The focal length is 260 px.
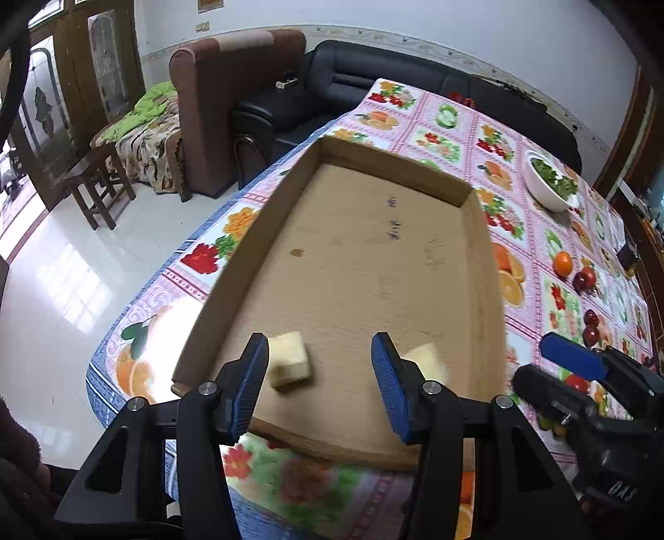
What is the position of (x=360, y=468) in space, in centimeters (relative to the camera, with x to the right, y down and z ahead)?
(2.6, 12.7, 12.8)

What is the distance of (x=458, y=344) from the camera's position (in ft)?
0.596

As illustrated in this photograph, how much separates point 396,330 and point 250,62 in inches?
56.78

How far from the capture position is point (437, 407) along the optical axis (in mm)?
65

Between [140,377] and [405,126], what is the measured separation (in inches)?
21.06

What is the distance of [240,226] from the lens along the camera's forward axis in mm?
238

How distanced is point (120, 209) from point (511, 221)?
202.0 cm

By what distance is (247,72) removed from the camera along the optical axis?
1.003 m

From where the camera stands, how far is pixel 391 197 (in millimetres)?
277

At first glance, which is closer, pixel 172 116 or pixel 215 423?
pixel 215 423

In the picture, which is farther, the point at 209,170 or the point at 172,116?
the point at 172,116

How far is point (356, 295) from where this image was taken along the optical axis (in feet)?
0.656

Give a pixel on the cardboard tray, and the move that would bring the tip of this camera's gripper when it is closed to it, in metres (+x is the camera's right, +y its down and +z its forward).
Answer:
(415, 258), offset (0.090, -0.048, 0.098)

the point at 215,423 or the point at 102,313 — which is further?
the point at 102,313

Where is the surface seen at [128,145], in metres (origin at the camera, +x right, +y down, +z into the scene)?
(-1.304, -0.868, 1.226)

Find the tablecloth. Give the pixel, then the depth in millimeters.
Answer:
[166, 328], 169 millimeters

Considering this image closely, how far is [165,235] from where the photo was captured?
1247mm

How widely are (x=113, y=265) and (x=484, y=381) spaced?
1.632m

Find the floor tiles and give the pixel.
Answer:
(71, 283)

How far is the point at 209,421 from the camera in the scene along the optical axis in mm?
62
